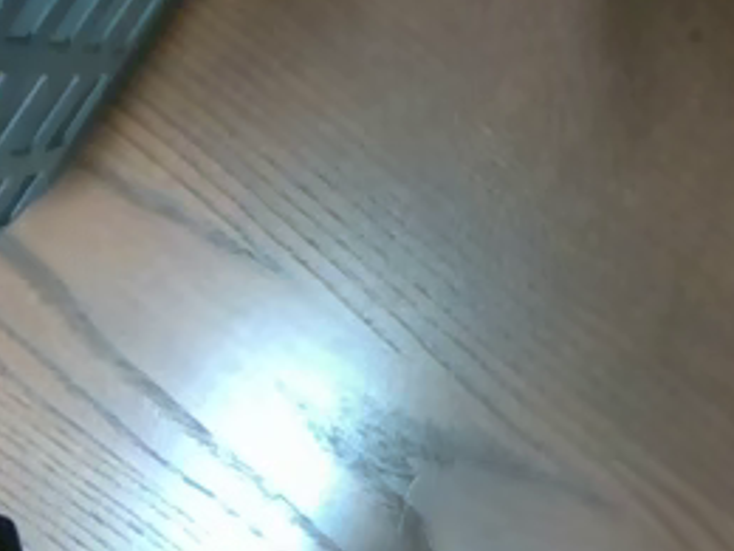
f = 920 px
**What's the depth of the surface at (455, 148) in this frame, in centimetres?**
32

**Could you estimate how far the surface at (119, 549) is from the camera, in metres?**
0.36

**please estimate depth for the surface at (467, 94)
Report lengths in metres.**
0.32

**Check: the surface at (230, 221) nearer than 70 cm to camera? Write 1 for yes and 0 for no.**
1

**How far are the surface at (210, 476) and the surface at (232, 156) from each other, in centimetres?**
12

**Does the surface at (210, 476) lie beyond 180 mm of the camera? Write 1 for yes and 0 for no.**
1

